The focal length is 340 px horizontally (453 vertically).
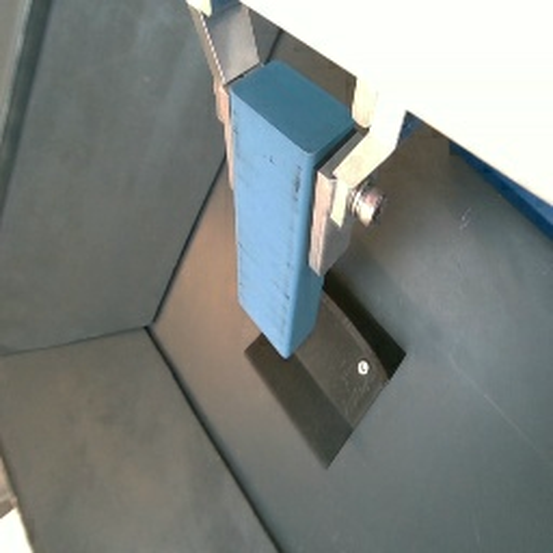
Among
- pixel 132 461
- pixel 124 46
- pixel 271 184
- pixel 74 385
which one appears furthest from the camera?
pixel 74 385

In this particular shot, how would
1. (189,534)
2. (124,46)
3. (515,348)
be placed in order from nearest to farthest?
(515,348)
(124,46)
(189,534)

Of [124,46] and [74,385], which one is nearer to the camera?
[124,46]

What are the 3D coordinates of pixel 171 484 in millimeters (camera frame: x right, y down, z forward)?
(-118, 188, 402)

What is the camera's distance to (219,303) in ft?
1.38

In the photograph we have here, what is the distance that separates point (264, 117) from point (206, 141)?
0.991 feet

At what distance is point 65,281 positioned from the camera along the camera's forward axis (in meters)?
0.44

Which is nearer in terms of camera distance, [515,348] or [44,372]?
[515,348]

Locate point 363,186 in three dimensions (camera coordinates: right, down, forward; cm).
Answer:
(2.8, -2.0, 10.0)

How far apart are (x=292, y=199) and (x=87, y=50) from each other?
34.1 centimetres

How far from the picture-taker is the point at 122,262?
1.436 ft

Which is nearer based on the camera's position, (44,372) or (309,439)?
(309,439)

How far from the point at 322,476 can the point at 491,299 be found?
210 millimetres

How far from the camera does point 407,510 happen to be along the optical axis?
315mm

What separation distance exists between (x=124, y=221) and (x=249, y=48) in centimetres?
33.7

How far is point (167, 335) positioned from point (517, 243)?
0.41 meters

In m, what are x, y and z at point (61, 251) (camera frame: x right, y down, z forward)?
(-0.264, -0.023, 0.423)

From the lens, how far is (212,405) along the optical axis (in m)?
0.43

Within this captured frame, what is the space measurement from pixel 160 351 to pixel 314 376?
238 mm

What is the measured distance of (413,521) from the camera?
1.027 ft

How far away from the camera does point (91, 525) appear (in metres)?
0.38

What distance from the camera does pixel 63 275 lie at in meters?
0.43

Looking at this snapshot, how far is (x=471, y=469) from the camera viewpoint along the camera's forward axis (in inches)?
11.33
